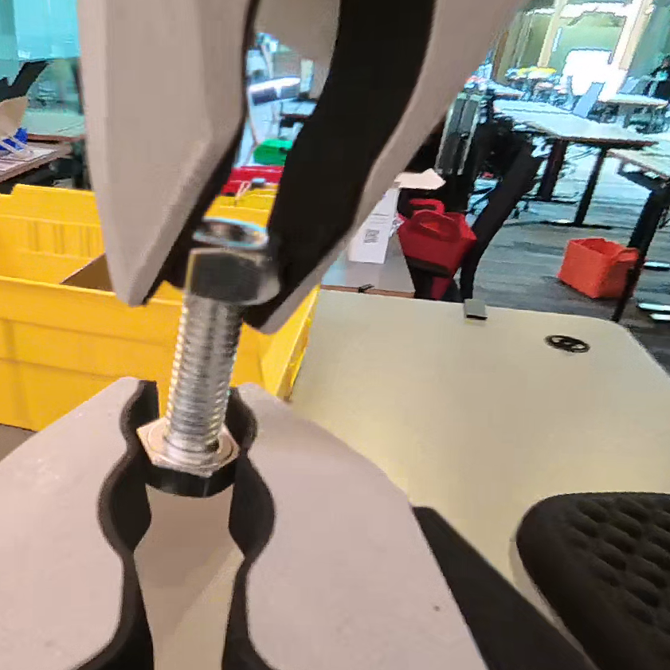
Prompt: Along the viewing direction, how far away is the silver bolt near [201, 366]? Measure in cm. Roughly is fine. Answer in a sentence.
Response: The distance between the camera and the silver bolt near [201, 366] comes out to 10 cm.

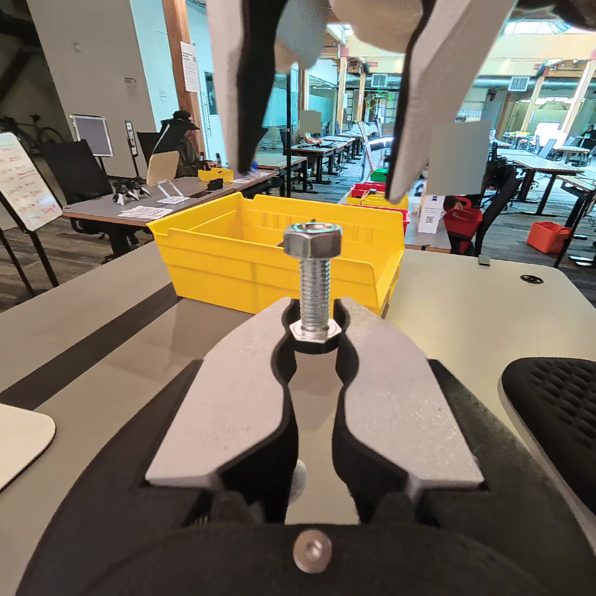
Prompt: Along the viewing direction, how far away is the nut near [315, 333]? Measure in cm. Roughly is fine. Answer in a sentence.
Response: The distance between the camera and the nut near [315, 333] comes out to 11 cm.

